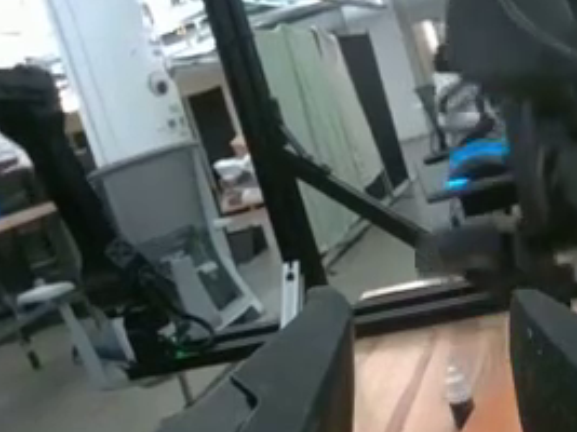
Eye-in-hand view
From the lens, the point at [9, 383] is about 4.252 meters away.
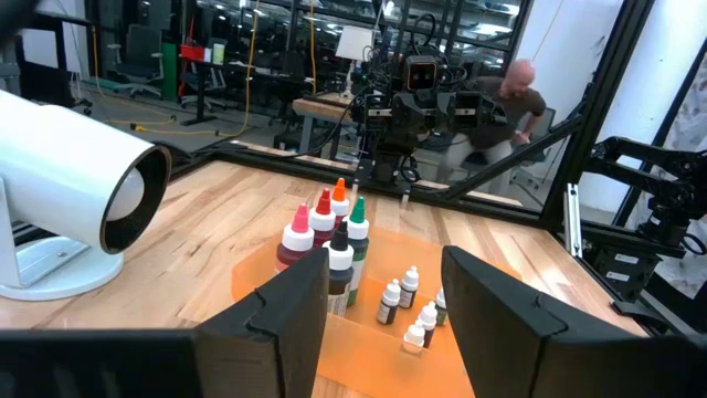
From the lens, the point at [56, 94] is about 2.998 meters away.
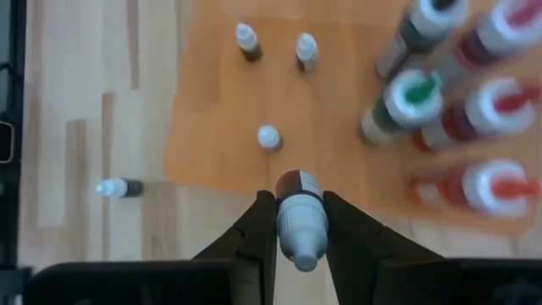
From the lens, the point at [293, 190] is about 0.095 meters away.
